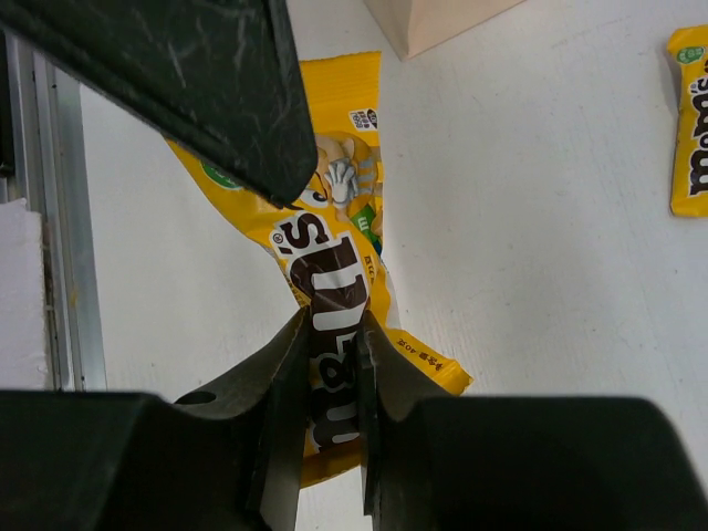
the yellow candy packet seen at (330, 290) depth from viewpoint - 4.7 in.
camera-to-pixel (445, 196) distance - 12.4 in.
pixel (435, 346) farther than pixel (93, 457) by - 10.4 in.
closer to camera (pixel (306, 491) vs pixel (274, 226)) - Pixel (274, 226).
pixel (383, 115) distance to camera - 13.0 in.
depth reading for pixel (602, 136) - 12.3 in.
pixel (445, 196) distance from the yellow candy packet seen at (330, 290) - 8.5 in.
